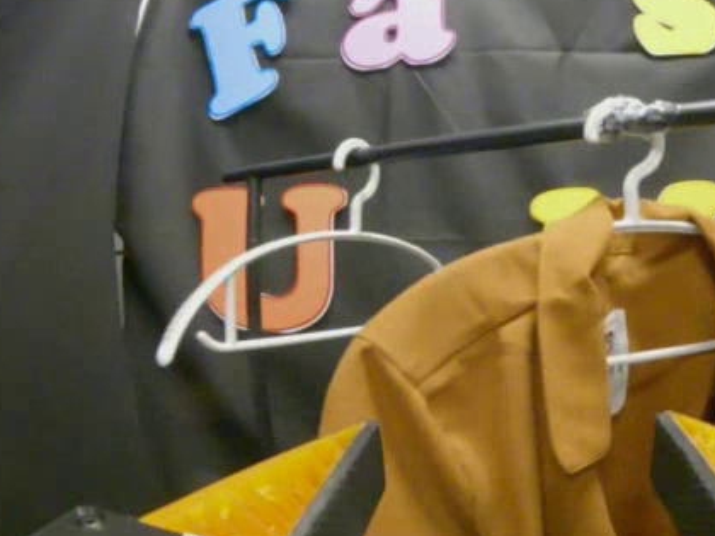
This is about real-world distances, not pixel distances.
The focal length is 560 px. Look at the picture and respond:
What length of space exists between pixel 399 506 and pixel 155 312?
84.7 cm

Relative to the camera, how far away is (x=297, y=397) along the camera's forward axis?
3.044 feet

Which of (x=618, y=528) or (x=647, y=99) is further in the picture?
(x=647, y=99)

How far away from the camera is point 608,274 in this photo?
0.342 meters

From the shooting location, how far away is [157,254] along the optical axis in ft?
3.340

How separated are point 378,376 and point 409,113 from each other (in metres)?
0.683

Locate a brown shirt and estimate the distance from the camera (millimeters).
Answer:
(554,451), 267 millimeters

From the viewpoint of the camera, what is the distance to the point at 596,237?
289mm

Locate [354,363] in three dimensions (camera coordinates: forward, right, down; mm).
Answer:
(296, -3, 58)

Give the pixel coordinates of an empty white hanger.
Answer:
(281, 290)

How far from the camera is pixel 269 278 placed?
3.130ft

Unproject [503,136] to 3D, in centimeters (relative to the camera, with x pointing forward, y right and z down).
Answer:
(35.3, 9.6, -10.0)

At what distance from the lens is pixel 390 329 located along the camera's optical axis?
29.5cm

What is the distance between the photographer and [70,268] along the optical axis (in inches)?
34.30

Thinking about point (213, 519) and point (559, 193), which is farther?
point (559, 193)

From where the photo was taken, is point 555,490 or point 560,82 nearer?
point 555,490

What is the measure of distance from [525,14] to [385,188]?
1.362ft

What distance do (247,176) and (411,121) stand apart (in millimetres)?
399

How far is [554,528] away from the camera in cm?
28.7
